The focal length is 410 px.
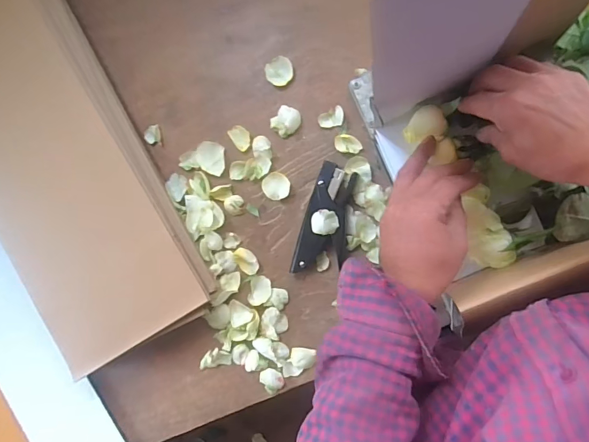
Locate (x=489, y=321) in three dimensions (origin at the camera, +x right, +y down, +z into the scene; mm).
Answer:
(169, 87, 341)

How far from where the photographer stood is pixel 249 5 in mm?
571

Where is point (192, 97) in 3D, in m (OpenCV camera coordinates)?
(-0.140, -0.173, 0.588)

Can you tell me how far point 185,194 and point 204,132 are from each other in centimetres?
9.1

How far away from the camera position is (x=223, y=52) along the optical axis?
1.888 ft

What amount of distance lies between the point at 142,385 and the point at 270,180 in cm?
34.3

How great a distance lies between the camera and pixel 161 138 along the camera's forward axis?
0.598 m

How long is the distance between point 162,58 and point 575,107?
0.514 meters

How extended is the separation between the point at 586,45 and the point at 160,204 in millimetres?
510

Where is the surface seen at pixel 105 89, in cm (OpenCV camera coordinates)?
(-25.0, -17.5, 57.4)

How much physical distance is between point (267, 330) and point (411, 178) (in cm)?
29.9

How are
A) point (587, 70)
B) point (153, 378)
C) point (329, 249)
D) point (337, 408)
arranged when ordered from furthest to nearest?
point (153, 378)
point (329, 249)
point (587, 70)
point (337, 408)

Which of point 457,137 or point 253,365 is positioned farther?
point 253,365

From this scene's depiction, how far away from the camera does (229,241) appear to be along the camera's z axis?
0.572 m

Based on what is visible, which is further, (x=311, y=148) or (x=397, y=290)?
(x=311, y=148)

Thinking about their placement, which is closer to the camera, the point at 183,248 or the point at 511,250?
the point at 511,250

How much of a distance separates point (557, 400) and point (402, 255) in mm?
147

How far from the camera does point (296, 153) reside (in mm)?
558

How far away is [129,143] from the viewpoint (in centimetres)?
55.8

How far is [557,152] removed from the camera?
30.2 centimetres

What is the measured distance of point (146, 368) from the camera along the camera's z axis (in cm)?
59.8

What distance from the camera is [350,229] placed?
53.3 cm

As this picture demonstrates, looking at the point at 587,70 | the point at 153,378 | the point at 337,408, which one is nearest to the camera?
the point at 337,408
